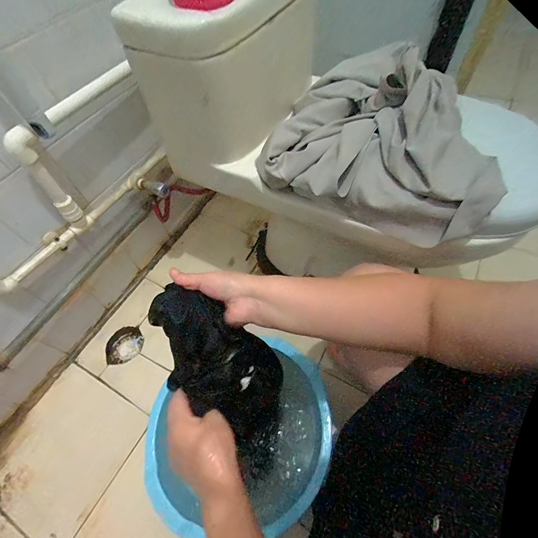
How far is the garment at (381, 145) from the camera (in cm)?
48.8
